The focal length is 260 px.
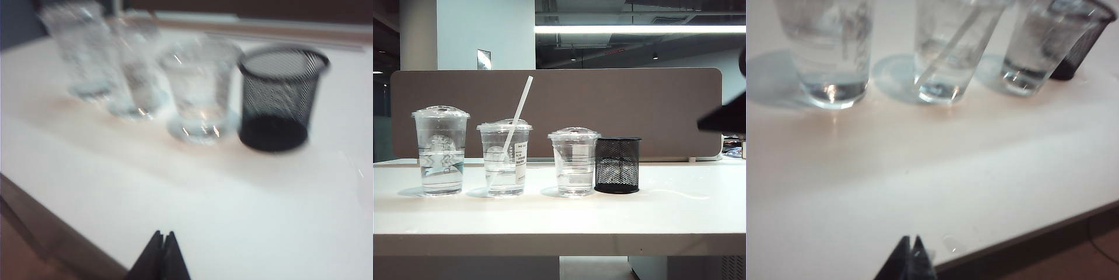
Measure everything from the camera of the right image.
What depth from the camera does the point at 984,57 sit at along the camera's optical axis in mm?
400

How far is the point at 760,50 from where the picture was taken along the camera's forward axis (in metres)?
0.302

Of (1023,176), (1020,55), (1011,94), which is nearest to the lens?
(1023,176)

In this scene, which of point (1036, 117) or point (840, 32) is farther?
point (1036, 117)

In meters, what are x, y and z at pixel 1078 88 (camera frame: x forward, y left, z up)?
(0.394, -0.208, 0.077)

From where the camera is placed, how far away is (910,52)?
0.365 m

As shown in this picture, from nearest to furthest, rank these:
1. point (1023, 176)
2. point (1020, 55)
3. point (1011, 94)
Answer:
1. point (1023, 176)
2. point (1020, 55)
3. point (1011, 94)

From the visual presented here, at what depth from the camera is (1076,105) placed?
14.24 inches

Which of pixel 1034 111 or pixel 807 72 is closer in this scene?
pixel 807 72

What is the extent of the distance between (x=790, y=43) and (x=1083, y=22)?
0.934 ft

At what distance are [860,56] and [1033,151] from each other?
0.198 metres

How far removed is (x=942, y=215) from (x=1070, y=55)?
0.304 meters

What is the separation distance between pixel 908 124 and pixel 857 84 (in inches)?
2.49

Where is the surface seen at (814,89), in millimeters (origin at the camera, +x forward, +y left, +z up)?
(250, 116, 47)

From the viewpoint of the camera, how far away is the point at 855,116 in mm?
264

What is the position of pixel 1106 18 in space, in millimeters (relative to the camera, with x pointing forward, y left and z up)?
(342, -219, 158)

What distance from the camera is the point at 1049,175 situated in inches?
10.43

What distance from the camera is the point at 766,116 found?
0.242 m

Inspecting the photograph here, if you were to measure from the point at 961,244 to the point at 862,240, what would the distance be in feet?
0.238

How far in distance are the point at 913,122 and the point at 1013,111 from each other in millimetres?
129

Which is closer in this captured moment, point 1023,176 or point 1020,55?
point 1023,176

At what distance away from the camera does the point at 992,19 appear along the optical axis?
24.1 cm

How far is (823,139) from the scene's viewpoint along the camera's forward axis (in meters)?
0.237
